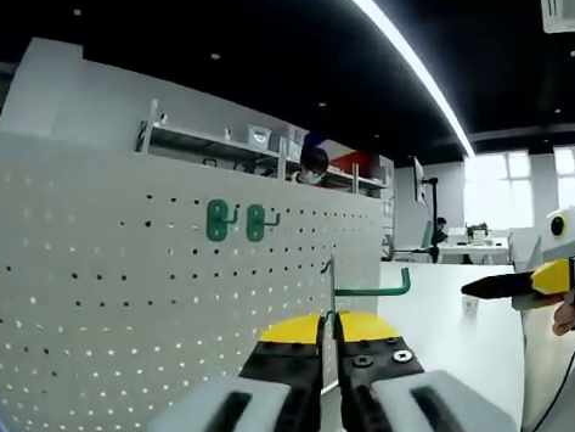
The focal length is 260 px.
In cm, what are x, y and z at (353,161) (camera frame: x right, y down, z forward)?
(120.4, -100.8, 456.6)

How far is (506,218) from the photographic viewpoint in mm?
3907

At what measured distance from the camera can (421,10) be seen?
151.5 centimetres

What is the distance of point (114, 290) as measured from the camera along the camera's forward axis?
195 millimetres

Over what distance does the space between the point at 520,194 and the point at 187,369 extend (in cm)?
609.4

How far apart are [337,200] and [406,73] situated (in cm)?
297.1

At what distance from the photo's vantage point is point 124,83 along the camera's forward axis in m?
2.063

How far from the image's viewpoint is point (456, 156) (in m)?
4.710

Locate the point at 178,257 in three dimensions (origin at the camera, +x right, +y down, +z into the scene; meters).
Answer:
(-0.111, 0.043, 0.242)

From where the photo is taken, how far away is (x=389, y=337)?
7.6cm

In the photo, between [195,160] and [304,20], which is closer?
[304,20]

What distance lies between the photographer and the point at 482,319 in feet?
1.990

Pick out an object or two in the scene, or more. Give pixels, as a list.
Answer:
- pegboard [114, 310]

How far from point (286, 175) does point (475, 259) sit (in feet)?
10.647

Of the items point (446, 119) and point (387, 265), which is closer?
point (387, 265)

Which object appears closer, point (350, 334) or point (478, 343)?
point (350, 334)

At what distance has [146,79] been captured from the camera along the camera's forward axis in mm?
2234

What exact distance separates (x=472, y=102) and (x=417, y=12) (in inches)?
81.55
